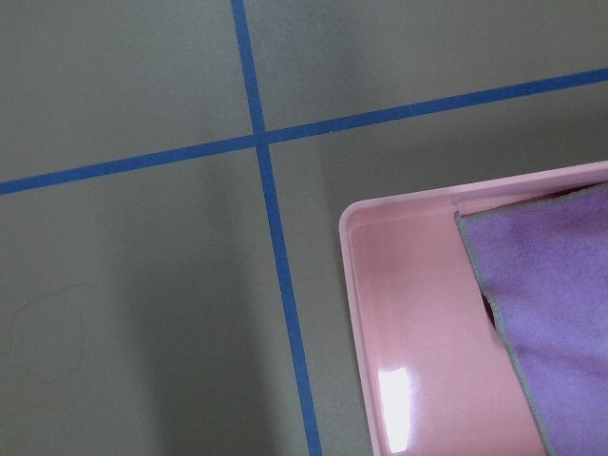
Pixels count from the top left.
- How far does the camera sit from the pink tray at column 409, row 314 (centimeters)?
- 34.1 cm
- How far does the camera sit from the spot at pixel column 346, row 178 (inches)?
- 13.7 in
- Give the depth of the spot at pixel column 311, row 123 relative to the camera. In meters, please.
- 0.350 m
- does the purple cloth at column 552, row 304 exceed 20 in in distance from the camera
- No
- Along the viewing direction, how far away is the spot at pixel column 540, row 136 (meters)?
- 0.343 m
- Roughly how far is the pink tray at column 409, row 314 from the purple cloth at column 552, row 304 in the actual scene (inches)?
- 4.0 in
